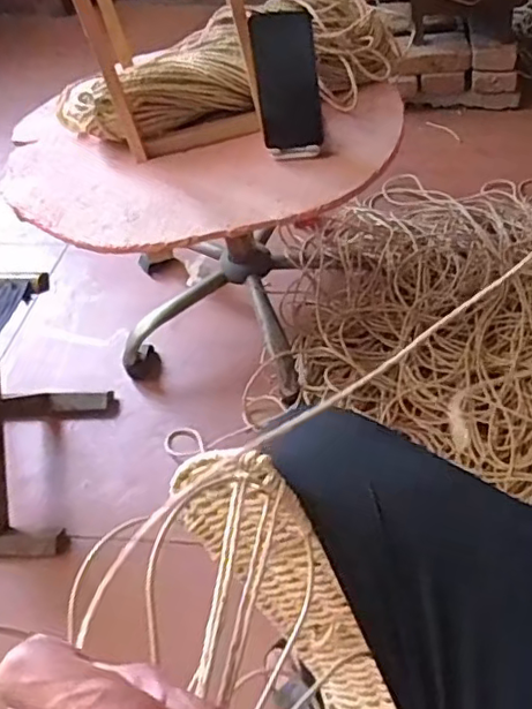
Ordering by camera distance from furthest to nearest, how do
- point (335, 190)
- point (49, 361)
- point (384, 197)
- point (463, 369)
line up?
1. point (384, 197)
2. point (49, 361)
3. point (463, 369)
4. point (335, 190)

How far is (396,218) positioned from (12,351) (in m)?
0.741

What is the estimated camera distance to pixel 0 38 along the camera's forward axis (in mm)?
2070

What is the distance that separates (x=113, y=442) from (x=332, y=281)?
43.5cm

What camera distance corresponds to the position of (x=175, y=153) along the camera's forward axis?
0.861 metres

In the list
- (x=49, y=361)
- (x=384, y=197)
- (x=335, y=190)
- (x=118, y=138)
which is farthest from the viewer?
(x=384, y=197)

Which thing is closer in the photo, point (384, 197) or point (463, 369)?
point (463, 369)

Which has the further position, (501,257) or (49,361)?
(49,361)

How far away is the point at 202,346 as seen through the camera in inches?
45.48

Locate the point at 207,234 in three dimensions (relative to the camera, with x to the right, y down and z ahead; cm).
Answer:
(-6.4, -13.7, 73.2)

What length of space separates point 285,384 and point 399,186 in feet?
1.880

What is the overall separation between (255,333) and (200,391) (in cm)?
13.2

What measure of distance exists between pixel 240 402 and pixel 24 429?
0.347 m

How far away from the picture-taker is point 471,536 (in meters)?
0.438

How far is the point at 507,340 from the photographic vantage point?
991mm

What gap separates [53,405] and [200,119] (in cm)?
52.6

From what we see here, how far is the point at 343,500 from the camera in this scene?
44.5 cm

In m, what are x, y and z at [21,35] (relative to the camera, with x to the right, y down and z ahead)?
(-0.779, -1.034, 2.099)

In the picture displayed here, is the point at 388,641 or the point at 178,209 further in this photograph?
the point at 178,209

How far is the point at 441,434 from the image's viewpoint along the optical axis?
96.1 centimetres

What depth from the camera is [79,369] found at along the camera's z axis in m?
1.186

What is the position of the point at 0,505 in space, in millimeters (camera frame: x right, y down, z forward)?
(-350, 195, 992)

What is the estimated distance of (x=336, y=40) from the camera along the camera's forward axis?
0.845 metres
